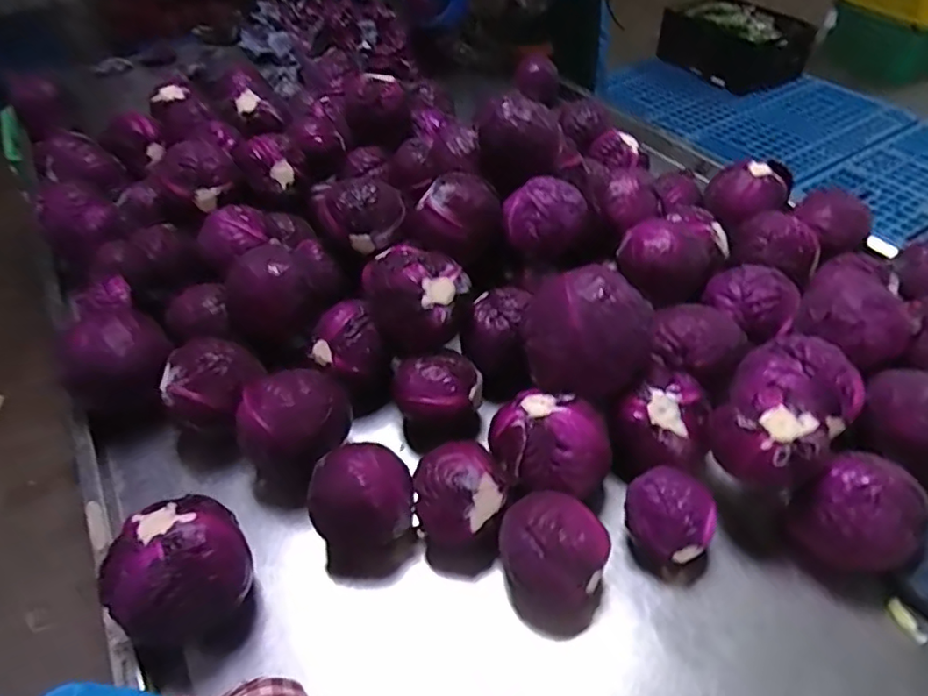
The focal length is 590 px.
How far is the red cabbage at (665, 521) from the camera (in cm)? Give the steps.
Endpoints: (670, 466), (671, 565)
Real size ≈ 9.8 cm
Size in the image = √((671 − 670)² + (565 − 466)²) = 99 px
Distance from the camera = focal length × real size / size in the image = 590 × 9.8 / 99 = 58.4 cm
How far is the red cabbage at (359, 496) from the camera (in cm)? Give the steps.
Endpoints: (363, 442), (362, 550)
Real size ≈ 10.9 cm
Size in the image = √((363 − 362)² + (550 − 442)²) = 108 px
Distance from the camera = focal length × real size / size in the image = 590 × 10.9 / 108 = 59.5 cm
